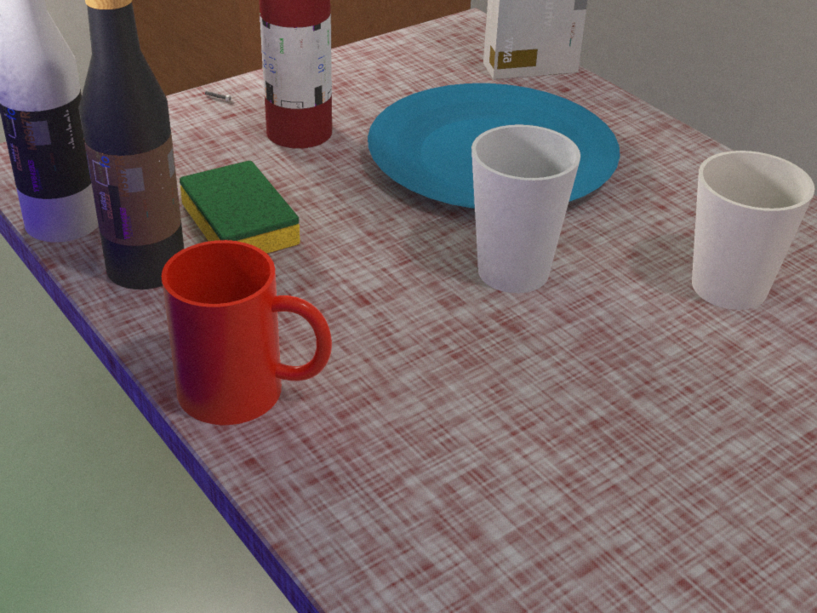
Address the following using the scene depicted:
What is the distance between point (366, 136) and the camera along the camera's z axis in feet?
3.426

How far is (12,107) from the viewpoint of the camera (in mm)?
830

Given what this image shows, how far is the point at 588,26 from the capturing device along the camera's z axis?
294.5cm

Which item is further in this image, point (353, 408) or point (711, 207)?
point (711, 207)

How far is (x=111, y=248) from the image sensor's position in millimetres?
838

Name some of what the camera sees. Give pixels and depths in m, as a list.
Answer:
- mug [233, 335]: 0.700 m
- plate [457, 114]: 1.068 m

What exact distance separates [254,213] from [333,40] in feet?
4.144

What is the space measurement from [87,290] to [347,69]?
41.3 centimetres

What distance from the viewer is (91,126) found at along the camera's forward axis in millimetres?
777

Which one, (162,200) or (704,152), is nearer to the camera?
(162,200)

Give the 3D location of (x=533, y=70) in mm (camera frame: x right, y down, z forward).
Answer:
(124, -235, 1143)

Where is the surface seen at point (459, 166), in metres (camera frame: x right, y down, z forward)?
(0.045, -0.122, 1.000)

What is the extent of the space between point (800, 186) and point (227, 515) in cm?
46.7

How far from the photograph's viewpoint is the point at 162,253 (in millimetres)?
844

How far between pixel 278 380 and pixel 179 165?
1.029 feet

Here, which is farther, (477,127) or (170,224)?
(477,127)

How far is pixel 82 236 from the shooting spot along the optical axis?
907 millimetres

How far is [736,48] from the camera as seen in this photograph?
9.402 ft
